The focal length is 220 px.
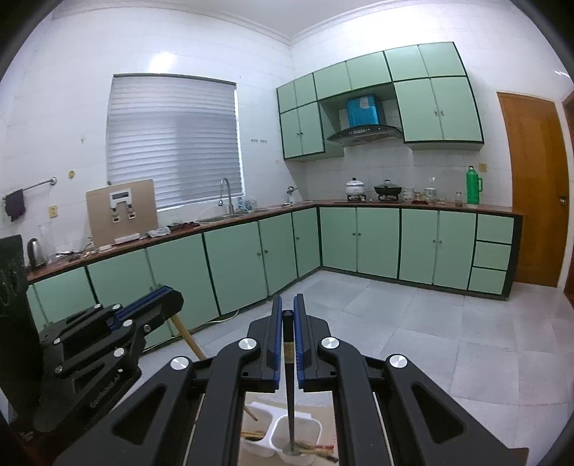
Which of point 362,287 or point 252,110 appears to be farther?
point 252,110

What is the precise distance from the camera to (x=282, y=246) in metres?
2.036

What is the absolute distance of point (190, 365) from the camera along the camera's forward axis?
0.214ft

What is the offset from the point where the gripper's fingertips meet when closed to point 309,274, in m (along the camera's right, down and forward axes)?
(0.251, 0.306, 2.353)

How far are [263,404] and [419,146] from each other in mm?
2305

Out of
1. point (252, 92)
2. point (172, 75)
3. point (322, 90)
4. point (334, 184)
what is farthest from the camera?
point (334, 184)

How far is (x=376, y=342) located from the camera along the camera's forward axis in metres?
1.227

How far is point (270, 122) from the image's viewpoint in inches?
97.23

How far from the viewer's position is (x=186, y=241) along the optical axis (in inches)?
54.70

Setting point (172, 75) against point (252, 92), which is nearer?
point (172, 75)

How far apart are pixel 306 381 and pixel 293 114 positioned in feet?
9.334

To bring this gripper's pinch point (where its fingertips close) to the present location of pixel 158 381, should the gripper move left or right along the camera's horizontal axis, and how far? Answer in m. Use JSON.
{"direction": "left", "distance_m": 0.045}

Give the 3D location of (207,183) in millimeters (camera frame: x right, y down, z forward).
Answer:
(-776, -593, 2005)

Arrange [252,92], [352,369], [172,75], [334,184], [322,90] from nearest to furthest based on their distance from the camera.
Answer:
[352,369], [172,75], [322,90], [252,92], [334,184]

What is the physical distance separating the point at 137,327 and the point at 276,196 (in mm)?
2637

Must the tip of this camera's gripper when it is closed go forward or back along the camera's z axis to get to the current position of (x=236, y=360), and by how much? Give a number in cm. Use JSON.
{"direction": "back", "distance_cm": 6.0}

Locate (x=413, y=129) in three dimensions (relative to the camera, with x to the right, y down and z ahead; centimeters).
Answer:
(113.2, -102.6, 153.5)

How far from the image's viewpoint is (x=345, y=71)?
5.732ft

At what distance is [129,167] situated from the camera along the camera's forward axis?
1.424 metres

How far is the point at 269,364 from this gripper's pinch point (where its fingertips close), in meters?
0.058

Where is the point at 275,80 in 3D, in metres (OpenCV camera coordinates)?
(-0.158, -2.259, 2.413)

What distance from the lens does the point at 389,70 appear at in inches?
57.06

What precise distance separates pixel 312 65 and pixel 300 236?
2516 mm

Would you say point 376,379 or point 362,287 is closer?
point 376,379

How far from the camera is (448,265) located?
1547 millimetres

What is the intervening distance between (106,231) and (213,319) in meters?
1.040

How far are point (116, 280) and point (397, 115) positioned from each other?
297.7 cm
